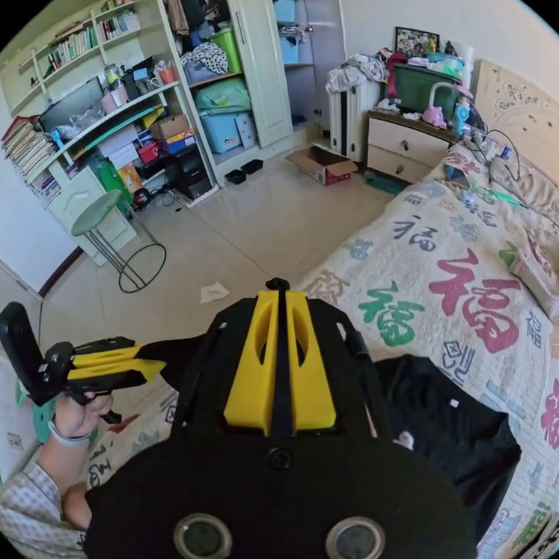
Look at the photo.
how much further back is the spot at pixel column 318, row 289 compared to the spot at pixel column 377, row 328 About 68 mm.
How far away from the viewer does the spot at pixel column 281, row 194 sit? Its depth is about 1397 mm.
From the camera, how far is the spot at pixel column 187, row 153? Looks like 1278 mm.
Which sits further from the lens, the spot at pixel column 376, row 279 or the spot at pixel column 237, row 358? It would be the spot at pixel column 376, row 279.
